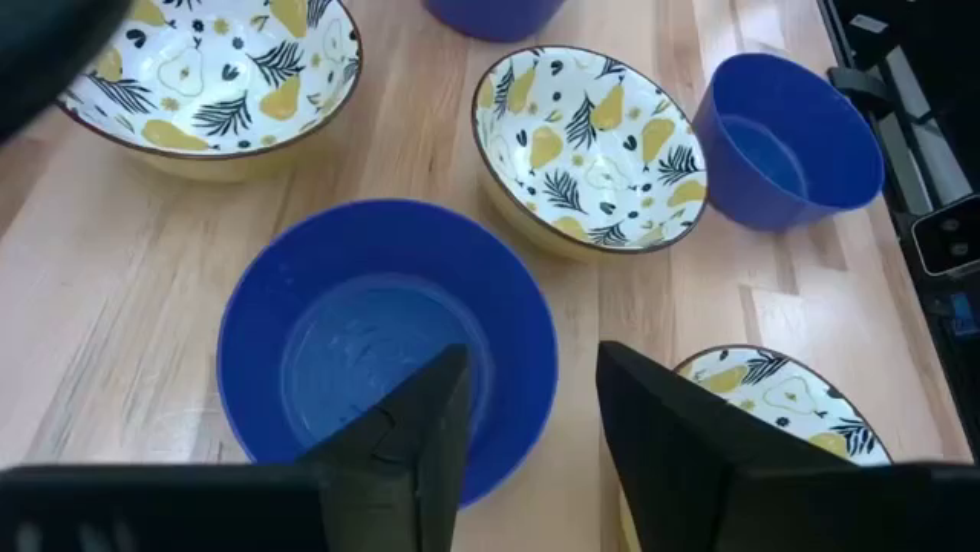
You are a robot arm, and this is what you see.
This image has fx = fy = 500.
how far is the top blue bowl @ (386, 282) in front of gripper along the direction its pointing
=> It's 117 mm.
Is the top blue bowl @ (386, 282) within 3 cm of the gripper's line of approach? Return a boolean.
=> False
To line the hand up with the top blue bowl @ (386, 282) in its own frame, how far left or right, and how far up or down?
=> It's 60 mm left and 24 mm down.
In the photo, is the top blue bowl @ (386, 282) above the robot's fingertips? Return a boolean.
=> True.
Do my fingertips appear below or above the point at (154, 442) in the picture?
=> The fingertips appear above the point at (154, 442) in the picture.
